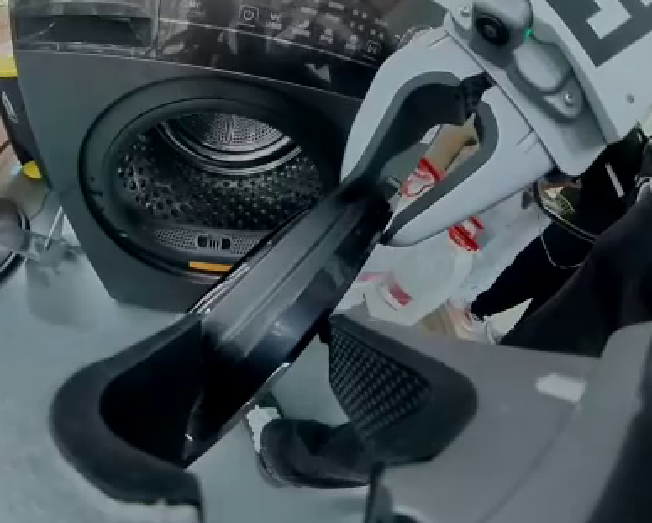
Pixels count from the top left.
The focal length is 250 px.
Please report the distance between the lens and the drum near column 219, row 163. (in inches) Answer in a sentence. Don't guess: give "unknown" if it isn't shown.
The camera is 16.9 inches from the drum near column 219, row 163.
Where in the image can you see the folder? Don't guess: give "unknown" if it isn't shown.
unknown
Where along the depth axis is the spot at pixel column 73, row 251, counting from the camera? (in inches) Tell me briefly.
It's 22.3 inches away.
What depth does the camera see the spot at pixel column 412, row 4 at? (in inches) Tell me briefly.
Depth: 7.0 inches.
